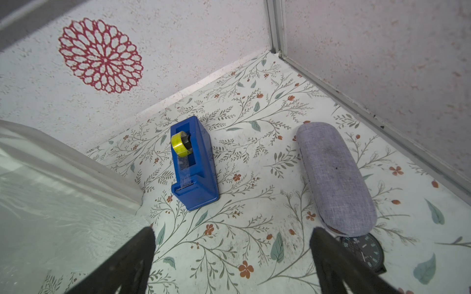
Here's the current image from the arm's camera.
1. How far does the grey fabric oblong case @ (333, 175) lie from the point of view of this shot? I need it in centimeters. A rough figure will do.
About 20 centimeters.
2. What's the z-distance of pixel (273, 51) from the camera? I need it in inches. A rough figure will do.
About 21 inches.
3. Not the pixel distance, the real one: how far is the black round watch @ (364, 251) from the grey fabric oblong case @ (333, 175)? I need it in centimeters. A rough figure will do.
About 8 centimeters.
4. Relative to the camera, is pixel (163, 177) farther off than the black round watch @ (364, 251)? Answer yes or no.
Yes.
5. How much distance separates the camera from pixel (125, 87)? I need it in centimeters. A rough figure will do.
About 48 centimeters.
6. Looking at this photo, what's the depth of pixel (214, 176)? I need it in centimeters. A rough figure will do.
About 30 centimeters.
